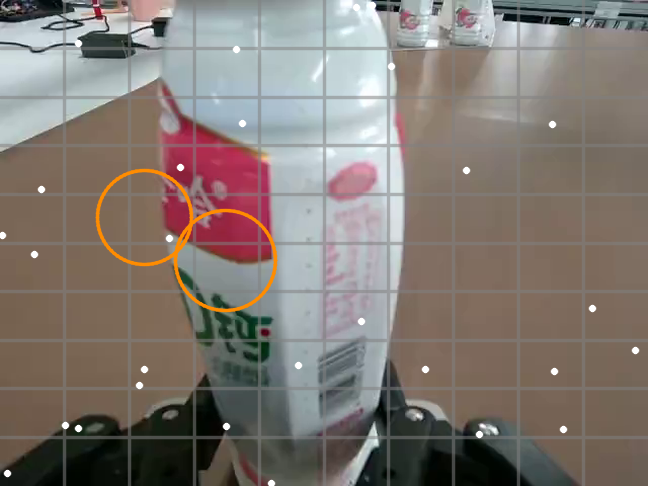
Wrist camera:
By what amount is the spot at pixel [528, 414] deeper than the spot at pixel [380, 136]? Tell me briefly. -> The spot at pixel [528, 414] is farther by 0.122 m.
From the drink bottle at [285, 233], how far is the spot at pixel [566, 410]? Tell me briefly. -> Approximately 0.197 m.
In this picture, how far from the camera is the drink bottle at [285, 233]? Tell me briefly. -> 0.071 m from the camera.
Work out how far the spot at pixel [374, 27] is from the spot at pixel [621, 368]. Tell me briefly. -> About 0.237 m, straight-line.
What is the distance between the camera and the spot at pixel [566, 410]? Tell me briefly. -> I'd estimate 0.195 m.
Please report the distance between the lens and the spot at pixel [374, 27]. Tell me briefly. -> Somewhere near 0.069 m.
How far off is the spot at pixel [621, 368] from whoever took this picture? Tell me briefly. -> Maybe 0.215 m.
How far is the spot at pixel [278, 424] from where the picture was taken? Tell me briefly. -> I'd say 0.105 m.
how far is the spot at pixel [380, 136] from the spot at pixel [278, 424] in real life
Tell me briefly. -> Looks like 0.079 m.
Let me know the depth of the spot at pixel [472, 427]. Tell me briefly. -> 0.100 m.
